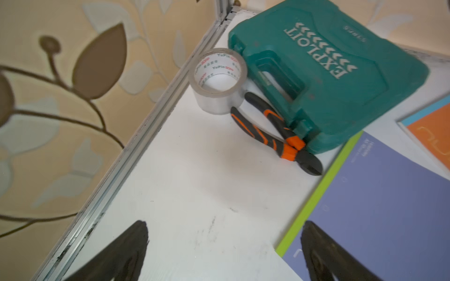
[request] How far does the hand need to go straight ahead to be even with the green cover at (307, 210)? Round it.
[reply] About 3in
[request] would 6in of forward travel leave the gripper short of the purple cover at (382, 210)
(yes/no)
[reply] No
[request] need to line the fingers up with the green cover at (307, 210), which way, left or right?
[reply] Right
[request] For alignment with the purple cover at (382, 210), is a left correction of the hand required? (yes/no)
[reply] No
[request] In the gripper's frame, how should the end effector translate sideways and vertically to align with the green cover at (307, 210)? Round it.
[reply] Right 4in, then down 3in
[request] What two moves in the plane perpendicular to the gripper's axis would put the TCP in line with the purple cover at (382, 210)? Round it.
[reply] Right 8in, then down 3in
